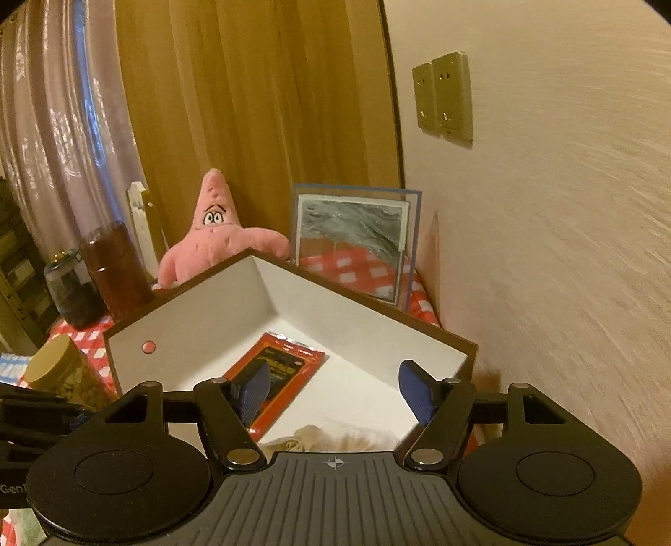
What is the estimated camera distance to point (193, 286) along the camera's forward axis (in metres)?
0.398

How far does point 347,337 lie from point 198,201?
38.1 cm

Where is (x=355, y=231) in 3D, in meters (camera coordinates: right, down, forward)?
(0.029, -0.083, 0.440)

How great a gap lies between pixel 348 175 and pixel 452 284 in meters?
0.299

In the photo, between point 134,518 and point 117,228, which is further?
point 117,228

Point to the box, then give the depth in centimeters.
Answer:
(167, 318), 37.9 centimeters

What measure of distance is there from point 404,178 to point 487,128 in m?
0.366

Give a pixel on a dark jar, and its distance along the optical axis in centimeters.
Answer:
(71,289), 52.1 centimeters

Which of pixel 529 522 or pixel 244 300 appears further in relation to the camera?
pixel 244 300

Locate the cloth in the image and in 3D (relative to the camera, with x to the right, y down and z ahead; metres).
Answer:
(302, 439), at (-0.032, 0.149, 0.288)

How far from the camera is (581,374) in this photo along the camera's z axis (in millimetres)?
130

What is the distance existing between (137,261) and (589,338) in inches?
26.14

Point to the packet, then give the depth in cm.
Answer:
[281, 378], 37.7 cm

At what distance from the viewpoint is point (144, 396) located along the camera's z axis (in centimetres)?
8.1

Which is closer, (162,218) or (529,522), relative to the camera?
(529,522)

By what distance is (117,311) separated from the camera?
51.5 cm

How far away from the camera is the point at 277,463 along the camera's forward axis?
0.060 metres

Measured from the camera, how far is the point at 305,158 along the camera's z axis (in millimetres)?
533

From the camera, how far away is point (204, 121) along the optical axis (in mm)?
482

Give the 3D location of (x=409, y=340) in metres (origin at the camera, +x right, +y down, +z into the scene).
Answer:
(0.067, 0.045, 0.276)

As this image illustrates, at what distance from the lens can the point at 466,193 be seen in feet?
0.927

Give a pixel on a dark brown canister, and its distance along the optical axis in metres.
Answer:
(115, 269), 0.480 metres
